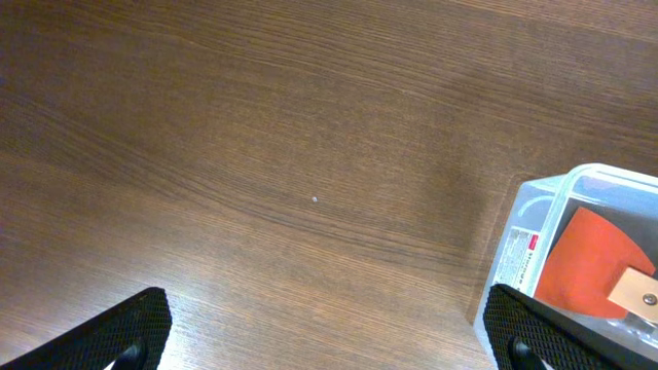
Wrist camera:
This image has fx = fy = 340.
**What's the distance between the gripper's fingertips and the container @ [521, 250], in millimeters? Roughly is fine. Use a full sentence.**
Measured at the fingertips, my distance to the container @ [521, 250] is 232mm.

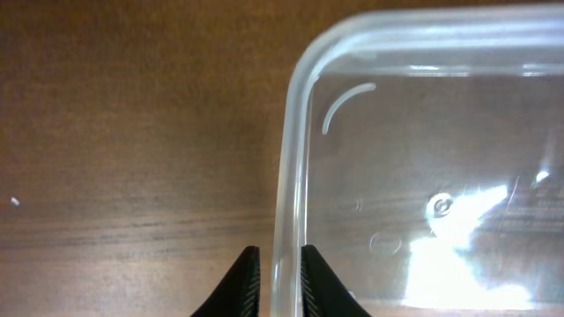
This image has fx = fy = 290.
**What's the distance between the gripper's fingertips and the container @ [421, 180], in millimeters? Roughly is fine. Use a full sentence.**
Measured at the fingertips, my distance to the container @ [421, 180] is 120mm.

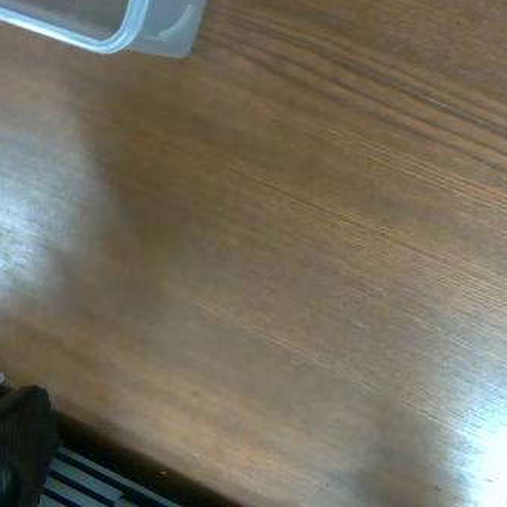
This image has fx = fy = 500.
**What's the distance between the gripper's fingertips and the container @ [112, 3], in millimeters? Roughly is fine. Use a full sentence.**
Measured at the fingertips, my distance to the container @ [112, 3] is 337mm.

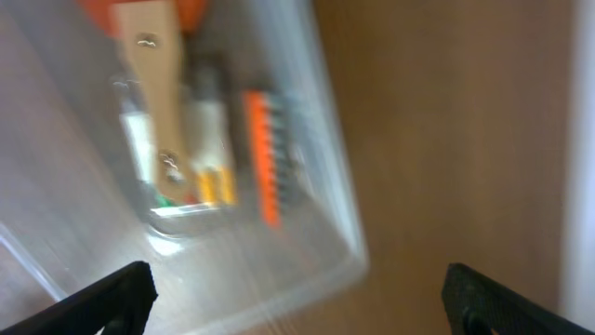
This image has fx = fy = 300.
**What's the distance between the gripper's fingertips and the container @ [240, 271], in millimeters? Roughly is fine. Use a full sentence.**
Measured at the fingertips, my distance to the container @ [240, 271] is 251mm.

